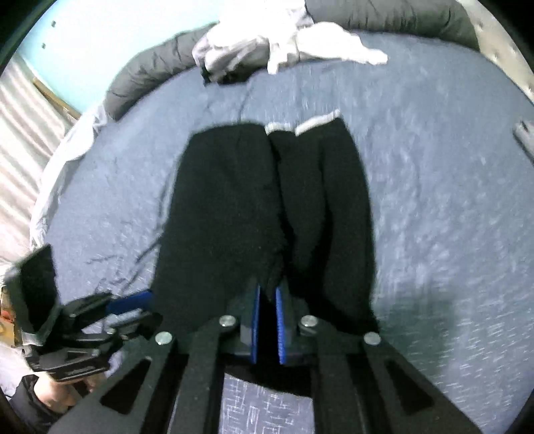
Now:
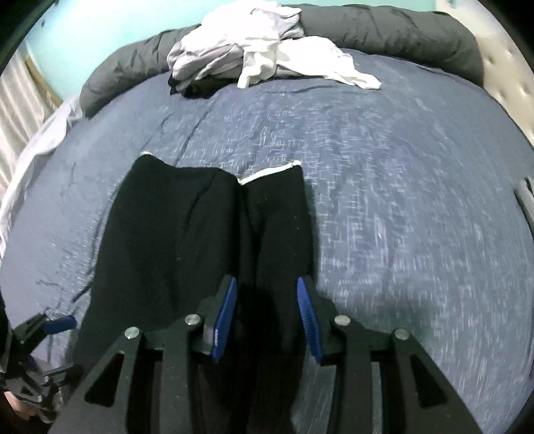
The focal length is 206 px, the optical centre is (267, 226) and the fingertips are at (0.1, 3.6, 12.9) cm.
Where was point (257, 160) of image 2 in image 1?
[305, 119]
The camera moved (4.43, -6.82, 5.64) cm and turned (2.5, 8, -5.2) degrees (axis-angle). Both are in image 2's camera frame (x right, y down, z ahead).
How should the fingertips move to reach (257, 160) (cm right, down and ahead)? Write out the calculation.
Match in image 1: (305, 119)
Lens distortion: too large to triangulate
Depth ≈ 23.8 cm
Right of the camera ≈ -1.3 cm
Down from the camera ≈ -8.0 cm
Offset = (right, down, depth) − fingertips = (-1.3, -8.0, 23.8) − (0.1, 3.6, 12.9) = (-1.4, -11.6, 10.9) cm
Between the fingers? no
